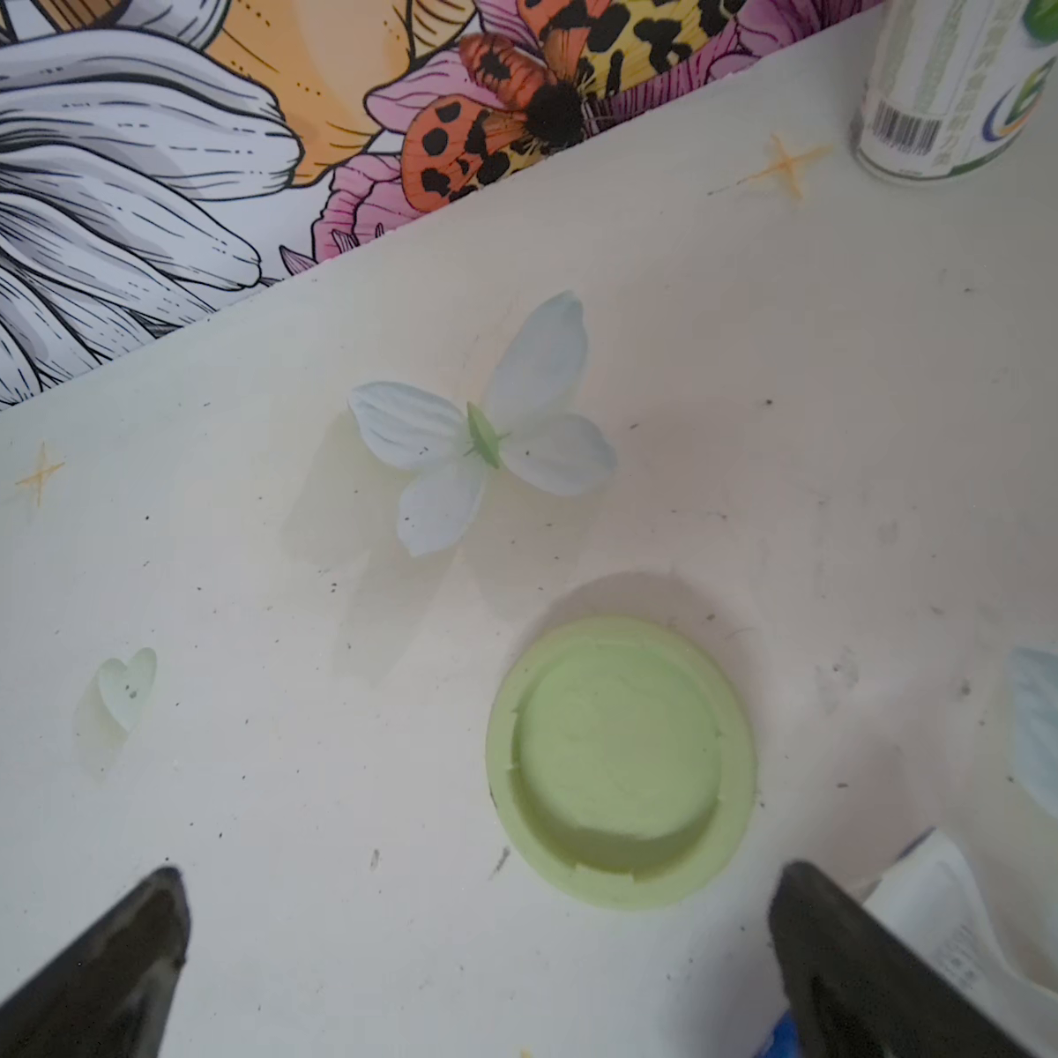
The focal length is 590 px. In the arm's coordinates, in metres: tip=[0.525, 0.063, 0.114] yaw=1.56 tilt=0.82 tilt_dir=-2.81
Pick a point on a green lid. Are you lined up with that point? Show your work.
Green lid: pixel (621, 743)
Spot straight below the gripper: (590, 821)
Gap right in the image ≈ 0.011 m
Gap up in the image ≈ 0.022 m
Image right, in the arm's axes = (cos(yaw), sin(yaw)) = (cos(1.56), sin(1.56)) = (0.011, 1.000)
Image up, in the arm's axes = (-sin(yaw), cos(yaw)) = (-1.000, 0.011)
Move = gap right × image right + gap up × image up = 0.011 × (0.011, 1.000) + 0.022 × (-1.000, 0.011) = (-0.022, 0.011) m
Target = tip + move = (0.525, 0.063) + (-0.022, 0.011) = (0.503, 0.074) m
Distance to move = √((-0.022)² + 0.011²) = 0.025 m
Lined up (within 0.02 m)? 0.025 ≥ 0.02, so no
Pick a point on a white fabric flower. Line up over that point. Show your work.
White fabric flower: pixel (515, 431)
Spot straight below the gripper: (590, 821)
Gap right in the image ≈ -0.022 m
Gap up in the image ≈ 0.130 m
Image right, in the arm's axes = (cos(yaw), sin(yaw)) = (cos(1.56), sin(1.56)) = (0.011, 1.000)
Image up, in the arm's axes = (-sin(yaw), cos(yaw)) = (-1.000, 0.011)
Move = gap right × image right + gap up × image up = -0.022 × (0.011, 1.000) + 0.130 × (-1.000, 0.011) = (-0.130, -0.021) m
Target = tip + move = (0.525, 0.063) + (-0.130, -0.021) = (0.395, 0.042) m
Distance to move = √((-0.130)² + (-0.021)²) = 0.132 m
Lined up before moving (within 0.02 m)? 0.132 ≥ 0.02, so no
